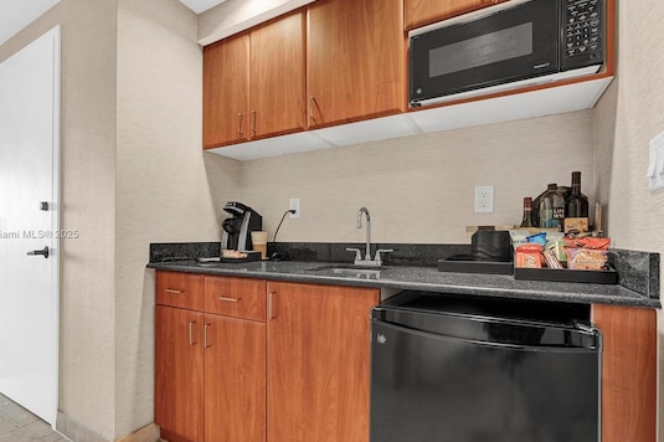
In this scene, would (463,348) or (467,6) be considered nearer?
(463,348)

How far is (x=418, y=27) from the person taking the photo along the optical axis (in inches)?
60.0

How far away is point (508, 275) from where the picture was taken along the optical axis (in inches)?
53.2

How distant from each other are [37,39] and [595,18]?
9.13ft

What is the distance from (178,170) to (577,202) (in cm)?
192

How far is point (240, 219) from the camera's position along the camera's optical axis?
7.18ft

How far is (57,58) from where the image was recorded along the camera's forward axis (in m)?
1.95

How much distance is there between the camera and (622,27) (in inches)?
46.9

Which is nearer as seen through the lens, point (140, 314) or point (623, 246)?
point (623, 246)

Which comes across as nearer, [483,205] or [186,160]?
[483,205]

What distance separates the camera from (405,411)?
1091mm

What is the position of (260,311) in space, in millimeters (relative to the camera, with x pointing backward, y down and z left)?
(-1451, 375, 301)

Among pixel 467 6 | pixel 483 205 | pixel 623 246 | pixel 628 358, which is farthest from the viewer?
pixel 483 205

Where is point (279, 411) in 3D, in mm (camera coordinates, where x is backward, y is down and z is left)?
(-1385, 763, 210)

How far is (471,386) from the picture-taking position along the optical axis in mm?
984

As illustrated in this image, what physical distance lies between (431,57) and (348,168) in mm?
752

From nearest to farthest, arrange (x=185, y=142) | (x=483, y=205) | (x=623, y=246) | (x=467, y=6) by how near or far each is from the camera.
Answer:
(x=623, y=246)
(x=467, y=6)
(x=483, y=205)
(x=185, y=142)

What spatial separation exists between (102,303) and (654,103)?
2.18 metres

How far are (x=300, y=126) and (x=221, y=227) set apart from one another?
2.94 feet

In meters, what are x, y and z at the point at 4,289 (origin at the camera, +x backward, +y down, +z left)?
(-2.21, 0.45, 2.14)

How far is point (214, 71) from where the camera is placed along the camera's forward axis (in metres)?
2.10

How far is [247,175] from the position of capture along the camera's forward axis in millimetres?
2404

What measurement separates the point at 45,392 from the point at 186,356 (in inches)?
40.5
